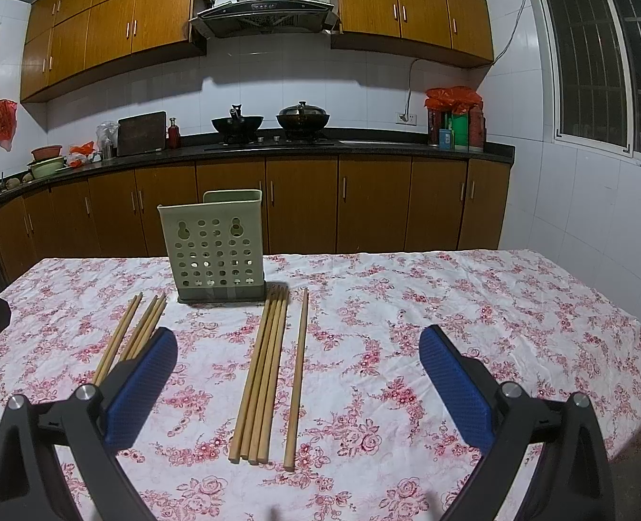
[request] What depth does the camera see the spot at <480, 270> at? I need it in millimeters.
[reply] It's about 511 millimeters away.
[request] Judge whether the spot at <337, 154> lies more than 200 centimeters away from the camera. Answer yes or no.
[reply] no
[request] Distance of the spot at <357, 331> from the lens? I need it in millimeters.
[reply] Estimated at 351 millimeters.
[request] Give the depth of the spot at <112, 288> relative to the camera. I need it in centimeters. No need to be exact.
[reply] 40 centimeters from the camera.
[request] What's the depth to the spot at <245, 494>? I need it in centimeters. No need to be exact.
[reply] Roughly 16 centimeters.
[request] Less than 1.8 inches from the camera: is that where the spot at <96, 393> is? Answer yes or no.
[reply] no
